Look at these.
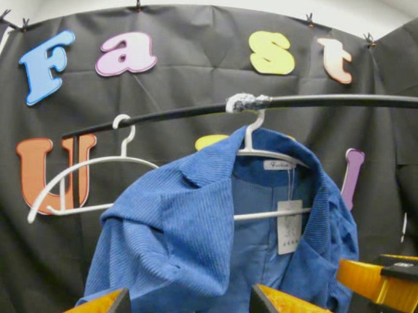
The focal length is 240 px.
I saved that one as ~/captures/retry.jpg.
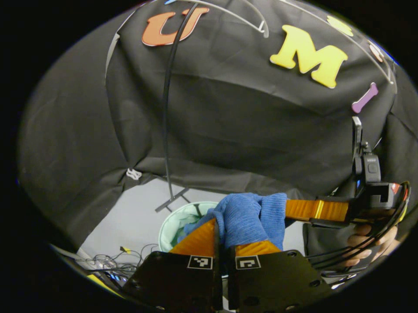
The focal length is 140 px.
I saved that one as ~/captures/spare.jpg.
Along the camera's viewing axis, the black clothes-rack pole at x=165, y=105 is 42 centimetres out.
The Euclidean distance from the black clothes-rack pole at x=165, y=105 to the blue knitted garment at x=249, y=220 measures 45 centimetres.
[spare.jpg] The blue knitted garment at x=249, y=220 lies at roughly 11 centimetres from the camera.
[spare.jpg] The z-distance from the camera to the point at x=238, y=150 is 73 centimetres.
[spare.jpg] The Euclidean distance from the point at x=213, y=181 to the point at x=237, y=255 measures 85 centimetres.
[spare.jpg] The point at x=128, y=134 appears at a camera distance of 74 centimetres.
